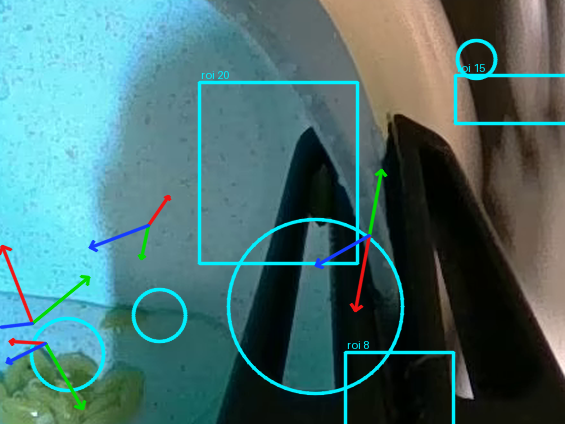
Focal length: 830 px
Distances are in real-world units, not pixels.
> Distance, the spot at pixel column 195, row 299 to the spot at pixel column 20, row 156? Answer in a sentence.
The distance from the spot at pixel column 195, row 299 to the spot at pixel column 20, row 156 is 48 mm.
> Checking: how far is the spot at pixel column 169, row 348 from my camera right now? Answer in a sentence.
The spot at pixel column 169, row 348 lies at roughly 188 mm from the camera.
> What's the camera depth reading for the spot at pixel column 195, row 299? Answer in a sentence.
The estimated depth of the spot at pixel column 195, row 299 from the camera is 186 mm.
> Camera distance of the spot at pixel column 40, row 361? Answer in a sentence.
The estimated depth of the spot at pixel column 40, row 361 from the camera is 186 mm.
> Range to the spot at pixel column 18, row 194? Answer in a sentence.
The camera is separated from the spot at pixel column 18, row 194 by 178 mm.
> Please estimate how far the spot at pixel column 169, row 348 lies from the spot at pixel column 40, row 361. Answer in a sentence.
A straight line from the spot at pixel column 169, row 348 to the spot at pixel column 40, row 361 would be 29 mm long.
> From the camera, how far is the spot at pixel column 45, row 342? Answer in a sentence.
The camera sees the spot at pixel column 45, row 342 at a depth of 188 mm.
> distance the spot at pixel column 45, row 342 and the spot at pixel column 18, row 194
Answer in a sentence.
Going straight from the spot at pixel column 45, row 342 to the spot at pixel column 18, row 194 covers 34 mm.
